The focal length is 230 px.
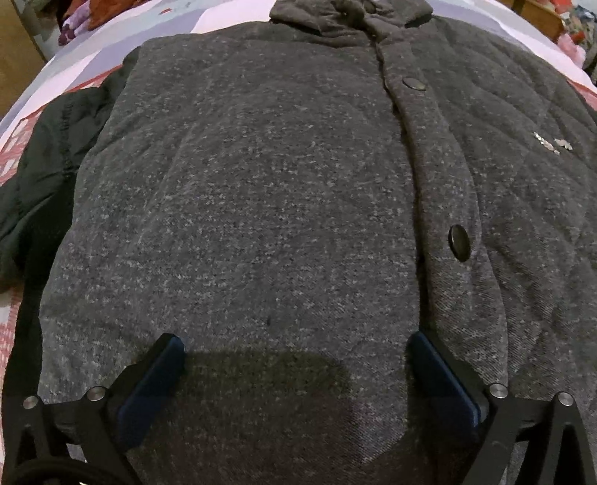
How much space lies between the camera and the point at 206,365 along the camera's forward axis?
0.08 meters

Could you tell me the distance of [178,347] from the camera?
0.258 feet

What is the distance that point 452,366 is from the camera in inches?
2.48

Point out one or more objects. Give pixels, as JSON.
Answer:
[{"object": "grey jacket", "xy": [261, 194]}]
